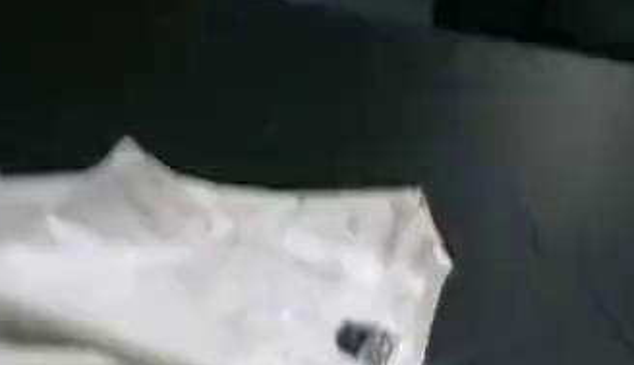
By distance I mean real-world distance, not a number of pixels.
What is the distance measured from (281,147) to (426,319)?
0.176 metres

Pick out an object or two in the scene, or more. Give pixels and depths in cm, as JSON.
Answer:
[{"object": "T-shirt", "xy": [84, 352], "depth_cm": 26.6}]

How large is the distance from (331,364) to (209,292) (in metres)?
0.070

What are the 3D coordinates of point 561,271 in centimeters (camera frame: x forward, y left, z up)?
(33.7, -13.6, -4.9)

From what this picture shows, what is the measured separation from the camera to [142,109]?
463 millimetres

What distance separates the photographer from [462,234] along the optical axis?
36.0cm

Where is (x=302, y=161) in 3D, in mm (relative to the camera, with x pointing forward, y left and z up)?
(418, 8, 13)

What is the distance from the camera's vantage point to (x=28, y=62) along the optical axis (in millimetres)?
513

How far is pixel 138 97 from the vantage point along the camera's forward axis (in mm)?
476

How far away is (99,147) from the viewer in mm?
423

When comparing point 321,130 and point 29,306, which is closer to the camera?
point 29,306

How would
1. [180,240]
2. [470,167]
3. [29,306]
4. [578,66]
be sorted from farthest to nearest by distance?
[578,66], [470,167], [180,240], [29,306]

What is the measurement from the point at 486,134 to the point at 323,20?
22.1 cm

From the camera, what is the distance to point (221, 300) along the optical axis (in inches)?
11.77

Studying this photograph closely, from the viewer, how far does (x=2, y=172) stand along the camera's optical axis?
40.0 centimetres

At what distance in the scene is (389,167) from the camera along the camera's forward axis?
0.414 metres

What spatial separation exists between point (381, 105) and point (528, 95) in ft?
0.397
